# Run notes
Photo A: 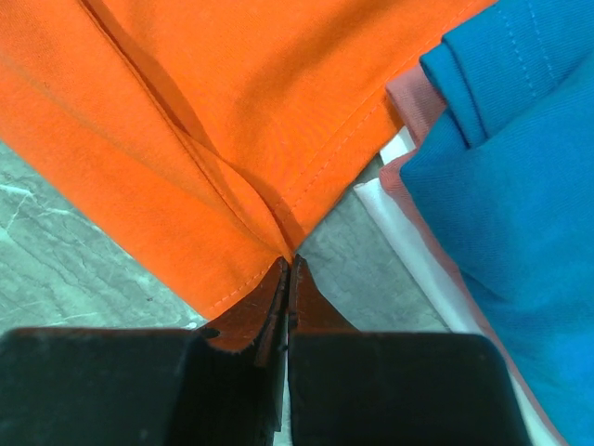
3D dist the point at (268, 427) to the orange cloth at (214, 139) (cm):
9.7
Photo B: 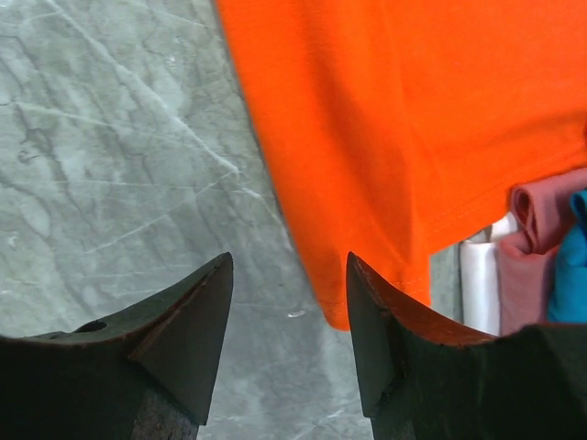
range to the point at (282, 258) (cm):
17.1
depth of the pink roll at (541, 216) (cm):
17.3
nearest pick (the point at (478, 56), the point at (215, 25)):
point at (215, 25)
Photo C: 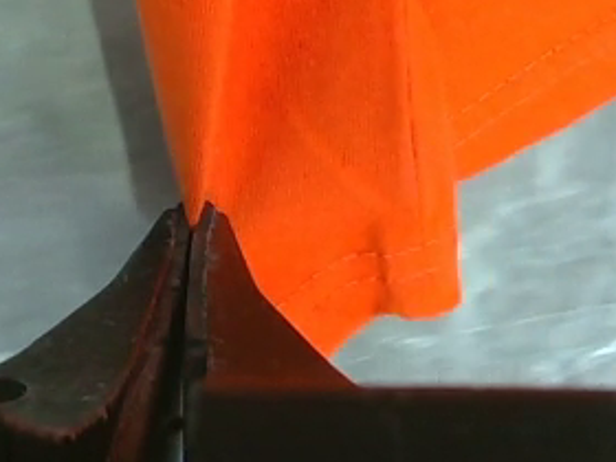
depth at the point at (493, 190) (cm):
19.5
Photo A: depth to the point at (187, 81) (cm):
12.9
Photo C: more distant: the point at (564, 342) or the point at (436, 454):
point at (564, 342)
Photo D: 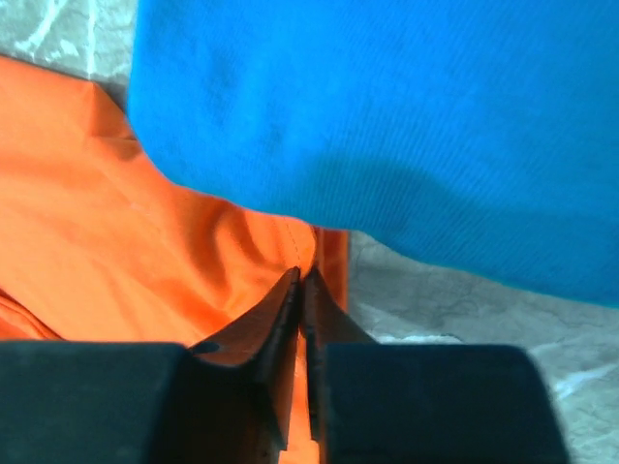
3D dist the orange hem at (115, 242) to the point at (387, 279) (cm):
13.8
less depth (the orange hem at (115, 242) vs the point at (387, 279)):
point at (387, 279)
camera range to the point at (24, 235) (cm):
22.7
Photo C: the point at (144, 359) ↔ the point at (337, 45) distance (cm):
8.6
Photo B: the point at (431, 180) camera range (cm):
17.2
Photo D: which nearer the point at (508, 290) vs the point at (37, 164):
point at (508, 290)
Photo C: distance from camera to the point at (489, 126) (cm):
18.3
